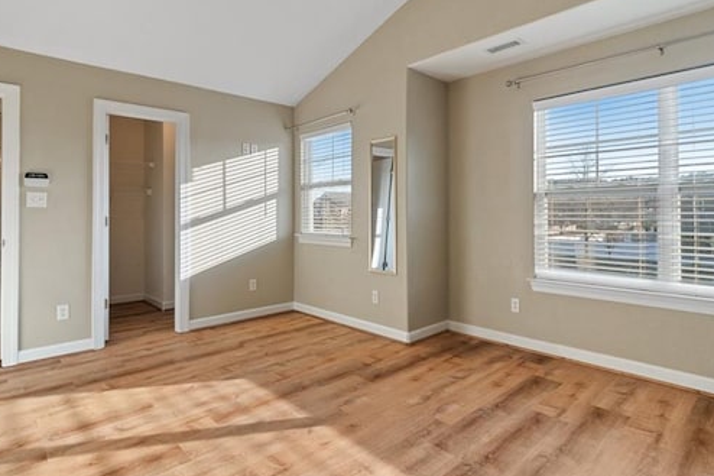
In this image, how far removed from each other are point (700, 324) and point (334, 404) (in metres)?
2.55

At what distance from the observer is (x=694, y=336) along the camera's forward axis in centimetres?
280

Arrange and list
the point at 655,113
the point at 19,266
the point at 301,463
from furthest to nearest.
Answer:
1. the point at 19,266
2. the point at 655,113
3. the point at 301,463

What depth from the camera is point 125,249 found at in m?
6.06

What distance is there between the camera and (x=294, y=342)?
13.2 ft

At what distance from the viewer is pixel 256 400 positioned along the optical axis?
2798 millimetres

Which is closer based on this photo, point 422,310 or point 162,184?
point 422,310

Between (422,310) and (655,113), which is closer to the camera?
(655,113)

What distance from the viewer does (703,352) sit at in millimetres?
2766

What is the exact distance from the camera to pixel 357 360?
11.5 feet

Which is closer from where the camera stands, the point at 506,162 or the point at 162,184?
the point at 506,162

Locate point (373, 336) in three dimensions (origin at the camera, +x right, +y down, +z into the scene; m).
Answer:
(0.17, 0.99, 4.19)

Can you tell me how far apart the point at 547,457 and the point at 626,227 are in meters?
1.96

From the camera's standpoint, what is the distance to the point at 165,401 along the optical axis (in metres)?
2.80

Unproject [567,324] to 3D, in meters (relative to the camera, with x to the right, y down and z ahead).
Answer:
(1.77, 0.73, 3.43)

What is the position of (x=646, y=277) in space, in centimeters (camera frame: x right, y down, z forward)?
(219, 29, 305)

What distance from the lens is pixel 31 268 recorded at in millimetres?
3590

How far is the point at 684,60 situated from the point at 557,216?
1404 mm

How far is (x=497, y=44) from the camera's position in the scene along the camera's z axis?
3288 mm

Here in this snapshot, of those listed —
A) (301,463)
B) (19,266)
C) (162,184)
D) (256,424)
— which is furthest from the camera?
(162,184)

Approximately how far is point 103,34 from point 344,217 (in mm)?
2754

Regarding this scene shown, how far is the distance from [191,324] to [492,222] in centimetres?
328

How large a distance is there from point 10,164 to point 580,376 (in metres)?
4.80
